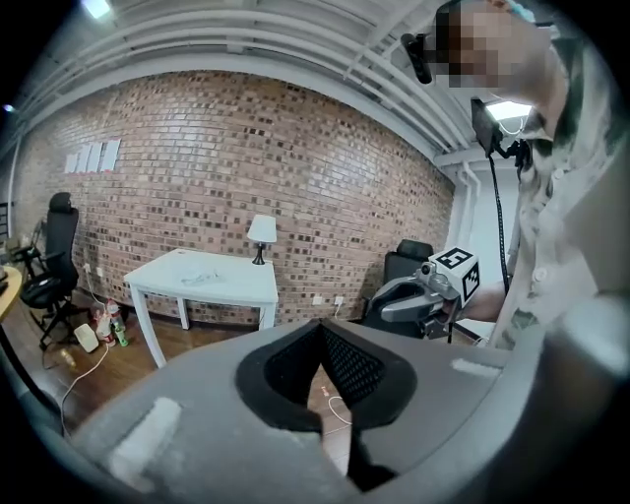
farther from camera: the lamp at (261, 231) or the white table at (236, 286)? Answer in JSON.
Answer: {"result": "lamp"}
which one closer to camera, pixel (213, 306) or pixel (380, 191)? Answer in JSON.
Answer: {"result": "pixel (213, 306)"}
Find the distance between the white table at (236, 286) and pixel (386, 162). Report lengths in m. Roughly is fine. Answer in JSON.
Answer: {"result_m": 1.7}
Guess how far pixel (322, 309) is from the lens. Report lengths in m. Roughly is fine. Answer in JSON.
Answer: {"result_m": 1.5}
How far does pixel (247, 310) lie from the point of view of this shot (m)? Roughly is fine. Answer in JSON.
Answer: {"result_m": 1.2}
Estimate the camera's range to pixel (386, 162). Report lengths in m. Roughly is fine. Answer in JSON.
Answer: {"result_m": 1.4}
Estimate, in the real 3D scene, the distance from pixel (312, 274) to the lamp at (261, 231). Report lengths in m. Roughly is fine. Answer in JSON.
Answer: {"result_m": 0.6}
